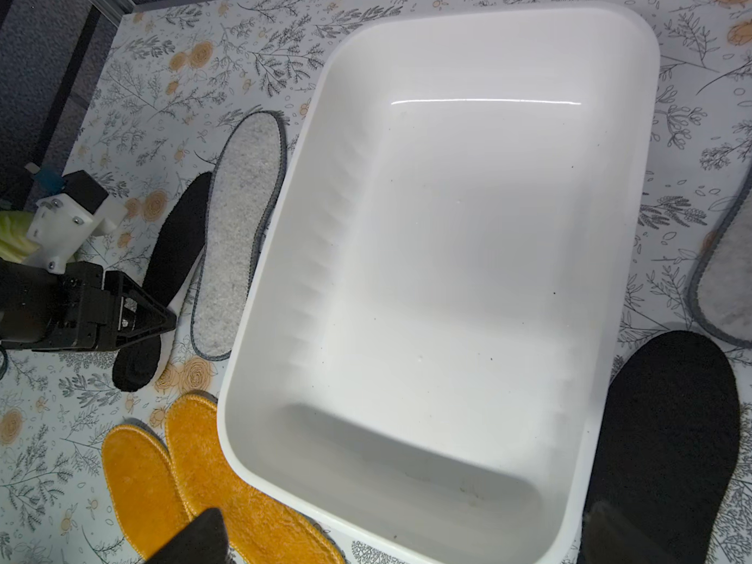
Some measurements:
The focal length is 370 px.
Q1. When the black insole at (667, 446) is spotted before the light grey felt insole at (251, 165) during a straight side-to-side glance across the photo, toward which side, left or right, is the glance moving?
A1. left

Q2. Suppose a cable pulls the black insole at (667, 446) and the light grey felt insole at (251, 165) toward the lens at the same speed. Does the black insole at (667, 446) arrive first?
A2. yes

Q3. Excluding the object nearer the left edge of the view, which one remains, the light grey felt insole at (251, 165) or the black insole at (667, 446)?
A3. the black insole

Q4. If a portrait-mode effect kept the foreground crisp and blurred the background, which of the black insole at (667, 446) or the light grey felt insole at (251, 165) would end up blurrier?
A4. the light grey felt insole

